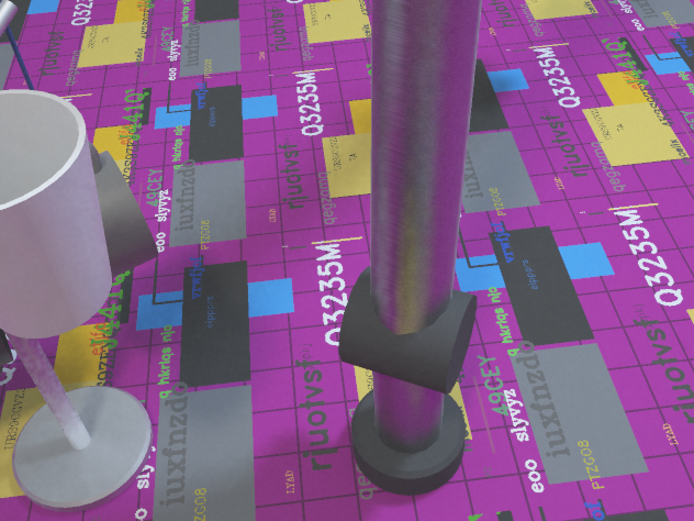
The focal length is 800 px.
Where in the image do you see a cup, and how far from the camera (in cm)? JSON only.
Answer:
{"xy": [20, 241], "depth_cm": 33.7}

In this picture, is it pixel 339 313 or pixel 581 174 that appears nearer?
pixel 339 313

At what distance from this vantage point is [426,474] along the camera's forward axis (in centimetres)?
60.3

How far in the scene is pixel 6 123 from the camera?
1.264 feet

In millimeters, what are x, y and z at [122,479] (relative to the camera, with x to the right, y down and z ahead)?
(-178, 174, 633)

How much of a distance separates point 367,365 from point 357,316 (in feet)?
0.12

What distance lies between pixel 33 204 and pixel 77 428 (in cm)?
35.5

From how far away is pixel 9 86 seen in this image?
104.6cm

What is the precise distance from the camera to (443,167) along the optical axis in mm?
423

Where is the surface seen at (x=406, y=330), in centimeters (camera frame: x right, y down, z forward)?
(3.8, 4.4, 50.5)

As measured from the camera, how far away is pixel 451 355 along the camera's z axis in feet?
1.64

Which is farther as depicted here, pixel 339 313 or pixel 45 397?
pixel 339 313

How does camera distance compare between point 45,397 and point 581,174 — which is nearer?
point 45,397

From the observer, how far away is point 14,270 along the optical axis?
349mm

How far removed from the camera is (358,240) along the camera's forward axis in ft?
2.69

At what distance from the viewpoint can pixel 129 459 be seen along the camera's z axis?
0.64 m

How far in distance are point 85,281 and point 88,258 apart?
13mm

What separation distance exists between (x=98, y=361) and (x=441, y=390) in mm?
359
